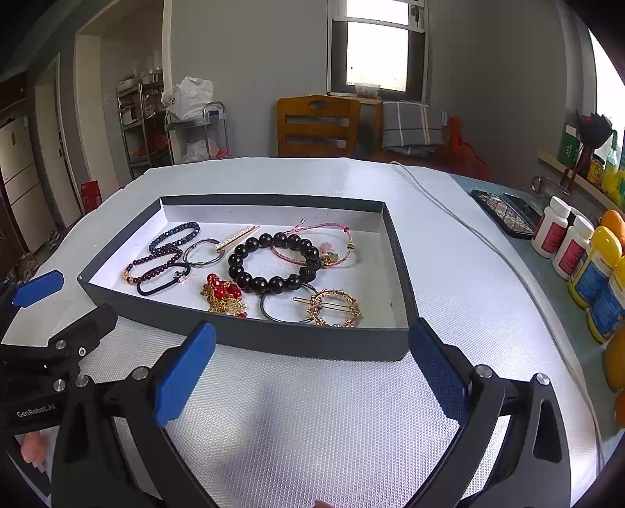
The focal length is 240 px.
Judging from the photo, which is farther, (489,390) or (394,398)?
(394,398)

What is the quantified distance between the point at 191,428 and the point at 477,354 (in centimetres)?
21.5

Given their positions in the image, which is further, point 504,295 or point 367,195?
point 367,195

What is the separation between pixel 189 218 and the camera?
0.293m

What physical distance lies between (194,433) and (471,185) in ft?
2.060

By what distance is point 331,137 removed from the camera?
1.053 metres

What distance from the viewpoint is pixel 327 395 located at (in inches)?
5.27

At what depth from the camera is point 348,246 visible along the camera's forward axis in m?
0.251

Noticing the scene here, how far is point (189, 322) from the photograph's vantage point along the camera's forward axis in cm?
14.8

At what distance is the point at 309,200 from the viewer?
0.867ft

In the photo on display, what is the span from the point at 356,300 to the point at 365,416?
97mm

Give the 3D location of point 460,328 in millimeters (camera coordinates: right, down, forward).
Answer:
(128, 61, 169)

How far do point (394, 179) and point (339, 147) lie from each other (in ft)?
2.534

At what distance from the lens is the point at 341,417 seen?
122 millimetres

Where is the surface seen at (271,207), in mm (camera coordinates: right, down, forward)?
(-44, -57, 274)

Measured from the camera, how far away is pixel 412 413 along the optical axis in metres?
0.120

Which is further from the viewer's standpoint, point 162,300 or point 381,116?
point 381,116

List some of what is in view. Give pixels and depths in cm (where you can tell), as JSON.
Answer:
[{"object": "table", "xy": [312, 422], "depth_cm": 12.0}, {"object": "pink cord bracelet", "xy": [324, 244]}]
